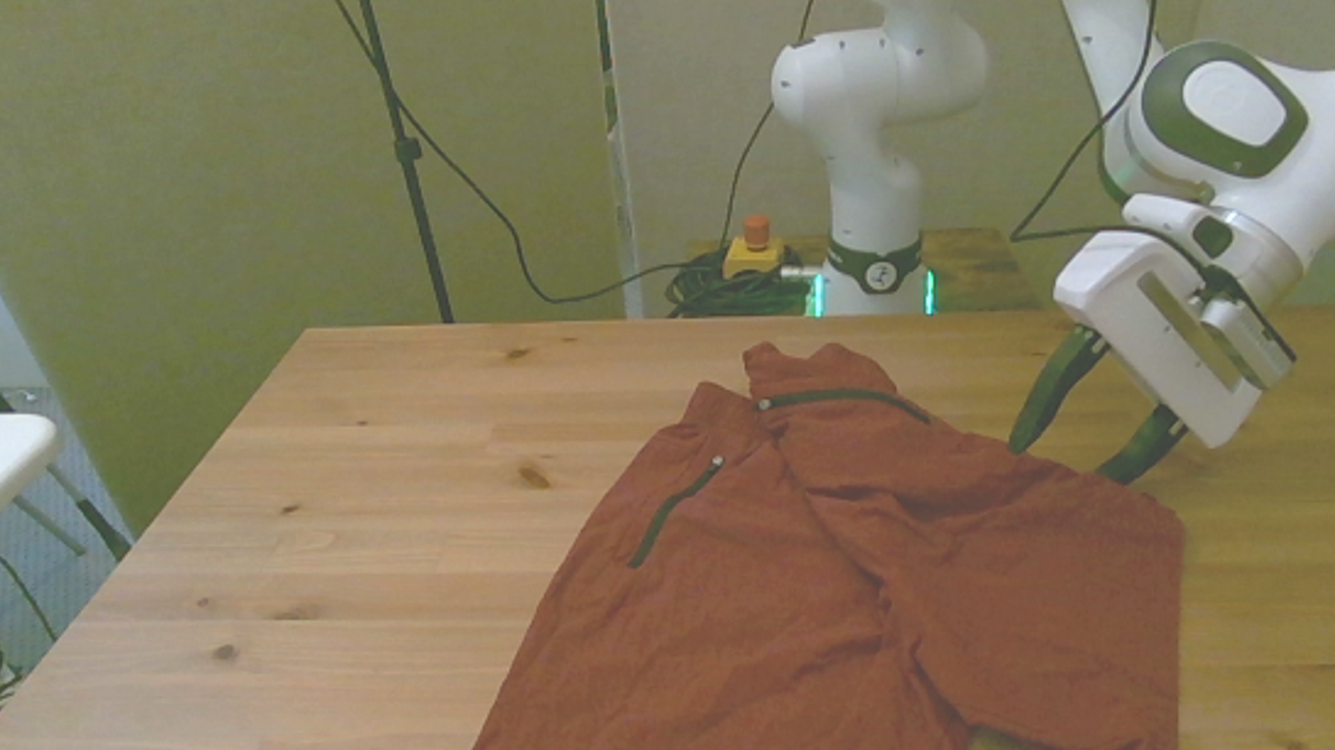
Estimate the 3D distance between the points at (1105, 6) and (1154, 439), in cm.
35.7
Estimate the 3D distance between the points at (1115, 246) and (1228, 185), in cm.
10.0
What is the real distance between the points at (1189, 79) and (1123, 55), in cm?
14.0
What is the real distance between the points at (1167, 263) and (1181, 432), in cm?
14.2
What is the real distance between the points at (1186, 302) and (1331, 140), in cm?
13.9
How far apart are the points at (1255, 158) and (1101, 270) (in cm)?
13.1
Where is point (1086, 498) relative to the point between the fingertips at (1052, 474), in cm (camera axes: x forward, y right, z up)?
1.6, 3.1, -2.0
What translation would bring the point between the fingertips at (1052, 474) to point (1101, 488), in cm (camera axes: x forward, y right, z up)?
1.1, 4.0, -1.2
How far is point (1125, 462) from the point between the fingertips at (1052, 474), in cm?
5.9
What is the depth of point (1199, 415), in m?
0.705
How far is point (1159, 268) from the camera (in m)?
0.652
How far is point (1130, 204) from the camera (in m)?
0.677
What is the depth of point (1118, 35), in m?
0.781
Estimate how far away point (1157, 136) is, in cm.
67.0
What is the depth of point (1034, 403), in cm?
68.5
